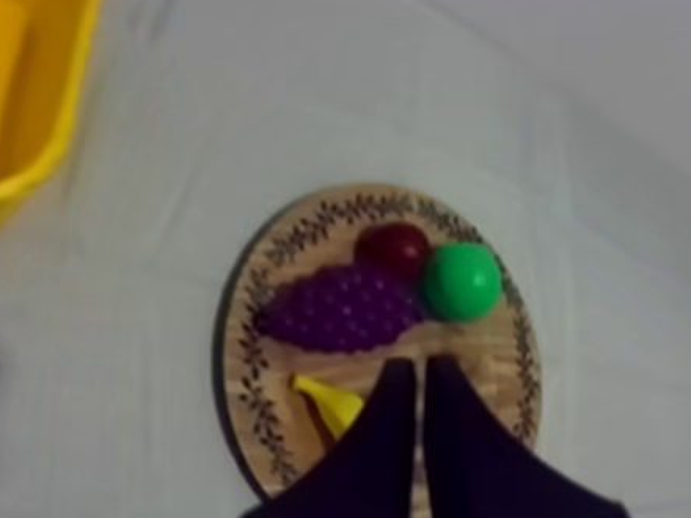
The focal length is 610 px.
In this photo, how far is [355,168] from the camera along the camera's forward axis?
53.5 centimetres

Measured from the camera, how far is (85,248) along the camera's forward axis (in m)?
0.39

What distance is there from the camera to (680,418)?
72.1cm

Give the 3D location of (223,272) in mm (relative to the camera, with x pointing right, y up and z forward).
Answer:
(-90, -10, 444)

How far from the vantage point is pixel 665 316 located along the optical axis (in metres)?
0.76

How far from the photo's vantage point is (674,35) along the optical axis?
0.62m

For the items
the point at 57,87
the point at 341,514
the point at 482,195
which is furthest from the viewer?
the point at 482,195

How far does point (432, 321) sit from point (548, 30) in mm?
391

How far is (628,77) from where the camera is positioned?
2.332ft

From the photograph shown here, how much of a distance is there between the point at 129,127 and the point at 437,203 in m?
0.28

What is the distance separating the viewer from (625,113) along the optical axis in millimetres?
778

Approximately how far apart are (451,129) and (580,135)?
24.7 centimetres

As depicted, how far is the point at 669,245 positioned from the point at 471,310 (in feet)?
1.70

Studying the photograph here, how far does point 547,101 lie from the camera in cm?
73.7

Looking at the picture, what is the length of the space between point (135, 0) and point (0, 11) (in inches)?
4.83

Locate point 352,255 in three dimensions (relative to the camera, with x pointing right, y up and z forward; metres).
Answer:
(0.006, 0.003, 0.494)

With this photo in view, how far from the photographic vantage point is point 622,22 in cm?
62.6

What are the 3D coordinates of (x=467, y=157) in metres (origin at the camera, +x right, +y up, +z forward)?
(0.126, 0.106, 0.621)

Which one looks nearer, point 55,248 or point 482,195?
point 55,248

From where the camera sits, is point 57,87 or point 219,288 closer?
point 57,87

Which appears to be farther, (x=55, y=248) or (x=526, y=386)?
(x=526, y=386)

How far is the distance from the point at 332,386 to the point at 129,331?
0.16 m

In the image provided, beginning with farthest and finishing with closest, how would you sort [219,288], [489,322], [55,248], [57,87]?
1. [489,322]
2. [219,288]
3. [55,248]
4. [57,87]
